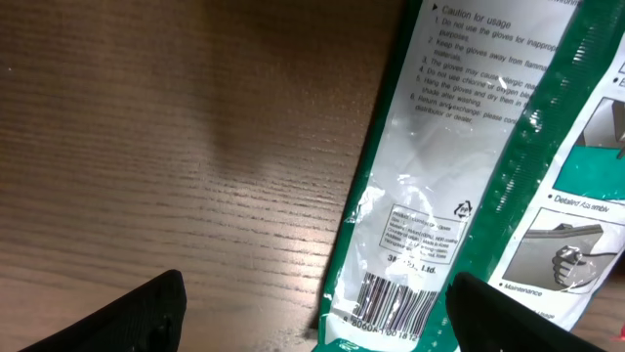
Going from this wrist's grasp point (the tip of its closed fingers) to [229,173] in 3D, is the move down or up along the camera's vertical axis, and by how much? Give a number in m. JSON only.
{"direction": "up", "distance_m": 0.035}

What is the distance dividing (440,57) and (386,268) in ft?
0.303

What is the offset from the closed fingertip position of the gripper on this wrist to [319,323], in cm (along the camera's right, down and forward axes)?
(0.4, 3.9, 6.2)

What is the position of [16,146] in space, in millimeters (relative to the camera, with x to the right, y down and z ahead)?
(-127, -13, 134)

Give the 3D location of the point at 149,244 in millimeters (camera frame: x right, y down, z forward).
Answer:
(-79, 33, 151)

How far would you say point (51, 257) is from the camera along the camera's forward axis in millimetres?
153

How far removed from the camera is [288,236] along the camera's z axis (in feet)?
0.493

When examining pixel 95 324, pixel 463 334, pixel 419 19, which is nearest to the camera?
pixel 95 324

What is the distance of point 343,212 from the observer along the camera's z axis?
0.478 feet

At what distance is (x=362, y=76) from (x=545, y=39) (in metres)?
0.065

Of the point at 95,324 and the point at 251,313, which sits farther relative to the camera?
the point at 251,313

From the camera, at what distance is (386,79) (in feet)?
0.414

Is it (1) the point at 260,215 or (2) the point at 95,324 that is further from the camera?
(1) the point at 260,215

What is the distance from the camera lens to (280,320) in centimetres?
16.7

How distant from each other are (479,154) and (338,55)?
0.069 meters

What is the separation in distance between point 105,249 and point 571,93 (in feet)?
0.691

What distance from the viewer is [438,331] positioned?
0.155 metres

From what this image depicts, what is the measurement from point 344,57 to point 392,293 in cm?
10.8

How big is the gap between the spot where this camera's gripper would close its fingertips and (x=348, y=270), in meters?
0.058

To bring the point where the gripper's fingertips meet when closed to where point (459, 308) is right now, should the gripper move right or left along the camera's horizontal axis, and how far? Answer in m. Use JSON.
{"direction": "right", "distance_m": 0.041}

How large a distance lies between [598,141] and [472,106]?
5.2 centimetres

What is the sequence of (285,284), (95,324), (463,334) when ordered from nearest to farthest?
(95,324)
(463,334)
(285,284)

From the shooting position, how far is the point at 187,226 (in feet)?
0.486

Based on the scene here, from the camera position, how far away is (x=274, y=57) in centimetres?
12.3

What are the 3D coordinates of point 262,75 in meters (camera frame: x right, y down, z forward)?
(-0.021, -0.040, 0.126)

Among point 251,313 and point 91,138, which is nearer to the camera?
point 91,138

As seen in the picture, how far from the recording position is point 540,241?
13.8 cm
